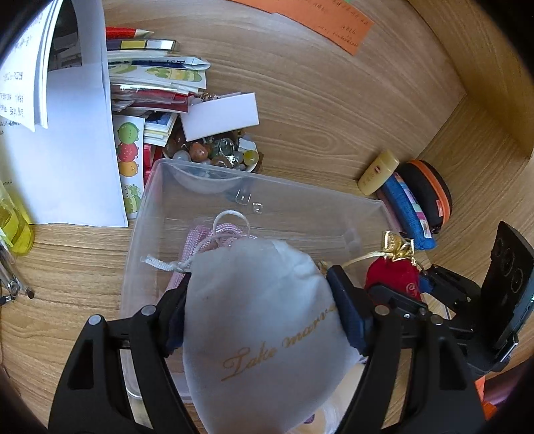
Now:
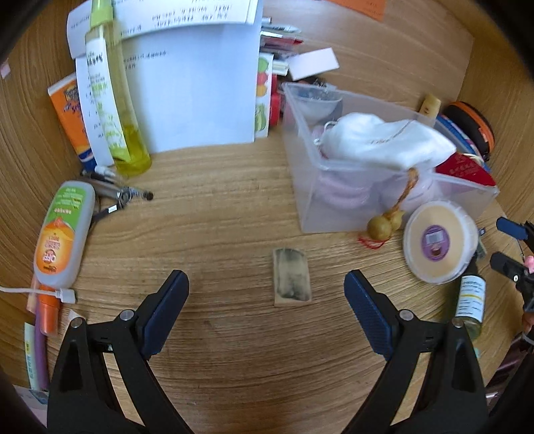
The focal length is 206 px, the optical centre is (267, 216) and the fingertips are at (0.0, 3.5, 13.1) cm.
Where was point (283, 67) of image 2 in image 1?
[161, 134]
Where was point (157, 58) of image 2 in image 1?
[21, 129]
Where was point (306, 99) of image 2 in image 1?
[194, 176]
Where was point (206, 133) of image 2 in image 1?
[77, 214]
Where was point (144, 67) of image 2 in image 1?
[12, 135]
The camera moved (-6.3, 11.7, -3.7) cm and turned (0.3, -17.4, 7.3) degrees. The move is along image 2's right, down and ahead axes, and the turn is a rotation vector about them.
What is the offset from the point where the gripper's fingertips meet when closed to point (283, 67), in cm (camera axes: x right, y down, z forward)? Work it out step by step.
Same point in image 1: (161, 134)
Lens distortion: too large to triangulate
Depth by eye ≈ 19.1 cm
Right of the camera ≈ 1.9 cm
Down from the camera ≈ -17.1 cm
Offset = (right, down, depth) - fingertips = (1.9, -17.1, 19.1) - (0.0, 3.5, 13.1) = (1.9, -20.6, 6.0) cm
Between the fingers? no
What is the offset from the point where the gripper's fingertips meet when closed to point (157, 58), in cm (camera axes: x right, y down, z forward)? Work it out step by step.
Same point in image 1: (21, 129)
Lens distortion: too large to triangulate
Depth by eye ≈ 14.0 cm
Right of the camera ≈ -11.2 cm
Down from the camera ≈ -16.1 cm
Offset = (right, down, depth) - fingertips = (-11.2, -16.1, 14.0) - (0.0, 3.5, 13.1) = (-11.2, -19.6, 0.9) cm
Between the fingers? no
